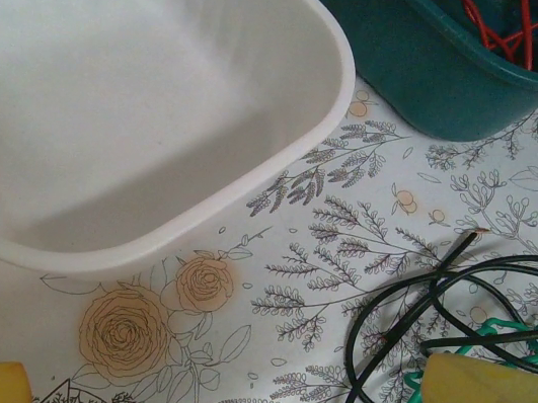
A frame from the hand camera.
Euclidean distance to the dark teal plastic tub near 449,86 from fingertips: 181 mm
